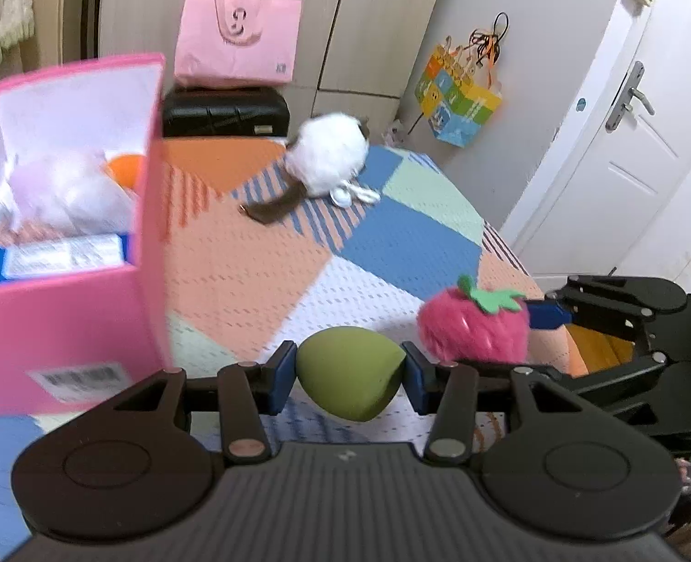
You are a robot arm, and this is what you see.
Question: Say the depth of the patchwork bed at (410, 247). Reply in plain English.
Answer: I'd estimate 311mm.

Question: Say the depth of the green egg-shaped sponge at (348, 380). Reply in plain English.
Answer: I'd estimate 131mm.

Question: Say the depth of the pink box at (66, 307). Reply in plain English.
Answer: I'd estimate 85mm.

Question: Say the depth of the spot at (213, 91). Reply in plain English.
Answer: I'd estimate 753mm.

